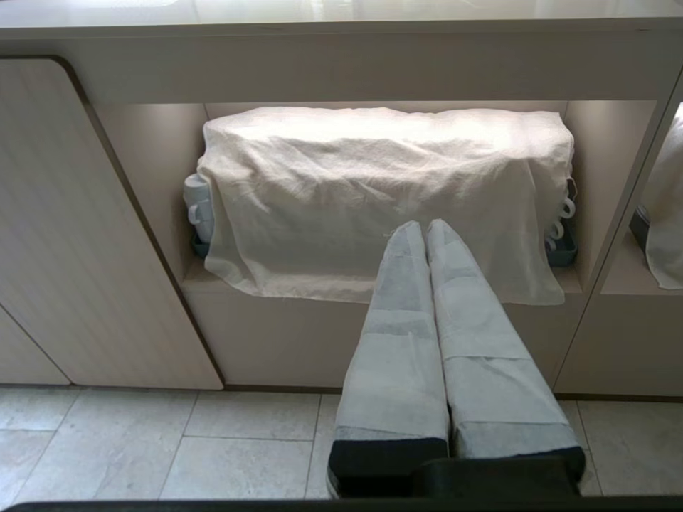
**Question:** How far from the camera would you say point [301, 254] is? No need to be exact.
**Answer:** 95 centimetres

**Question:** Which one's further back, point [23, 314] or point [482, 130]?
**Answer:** Point [23, 314]

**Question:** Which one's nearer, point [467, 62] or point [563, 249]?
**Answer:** Point [467, 62]

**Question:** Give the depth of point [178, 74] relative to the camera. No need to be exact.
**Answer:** 65 centimetres

